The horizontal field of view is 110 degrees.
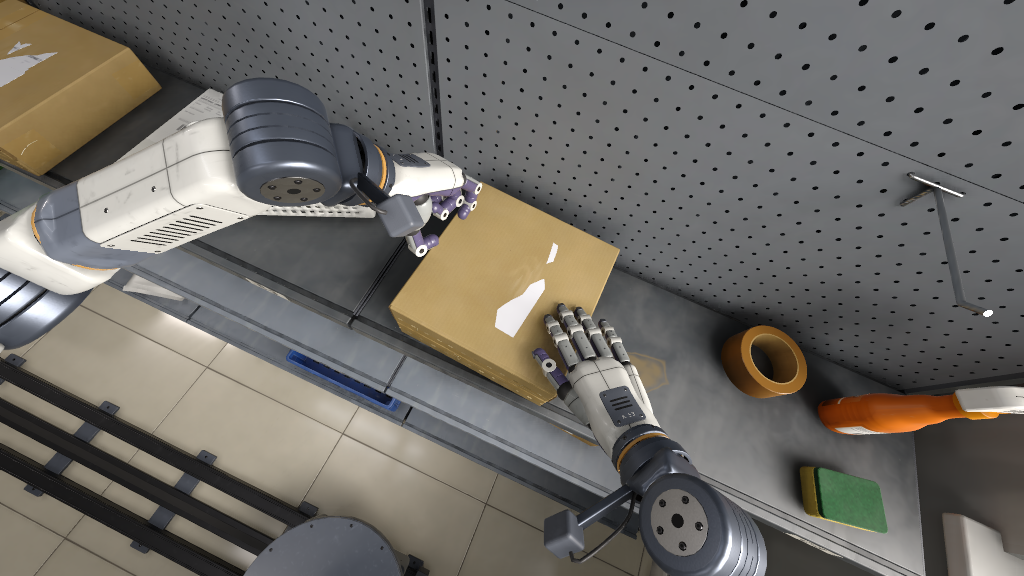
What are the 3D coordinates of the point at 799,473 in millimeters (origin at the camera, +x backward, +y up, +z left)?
(-540, -278, -430)

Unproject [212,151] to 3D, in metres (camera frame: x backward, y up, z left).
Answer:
(-0.258, 0.098, 0.215)

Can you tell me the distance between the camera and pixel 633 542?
1.344 meters

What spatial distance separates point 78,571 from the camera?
112.6 cm

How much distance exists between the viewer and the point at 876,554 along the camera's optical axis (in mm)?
507

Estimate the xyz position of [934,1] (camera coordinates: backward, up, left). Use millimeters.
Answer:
(-254, 202, -298)

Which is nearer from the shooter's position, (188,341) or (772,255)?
(772,255)

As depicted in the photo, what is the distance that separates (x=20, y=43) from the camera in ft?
1.955

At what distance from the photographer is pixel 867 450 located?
0.567m

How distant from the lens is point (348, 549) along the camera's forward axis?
3.361 ft

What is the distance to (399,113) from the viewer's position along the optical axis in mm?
559

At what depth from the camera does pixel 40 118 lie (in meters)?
0.559

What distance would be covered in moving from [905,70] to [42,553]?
2223 mm

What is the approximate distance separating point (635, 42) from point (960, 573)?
88.4 centimetres

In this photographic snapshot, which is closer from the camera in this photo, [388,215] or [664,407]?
[388,215]

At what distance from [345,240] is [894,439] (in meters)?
0.953

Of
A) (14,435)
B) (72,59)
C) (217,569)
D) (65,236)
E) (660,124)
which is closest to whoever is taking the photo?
(65,236)

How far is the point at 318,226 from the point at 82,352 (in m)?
1.565

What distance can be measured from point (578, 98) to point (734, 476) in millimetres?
565

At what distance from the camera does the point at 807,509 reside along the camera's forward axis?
512mm

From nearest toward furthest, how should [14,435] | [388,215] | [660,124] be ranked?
[388,215], [660,124], [14,435]

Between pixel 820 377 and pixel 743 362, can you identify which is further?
pixel 820 377

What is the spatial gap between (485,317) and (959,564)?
31.79 inches
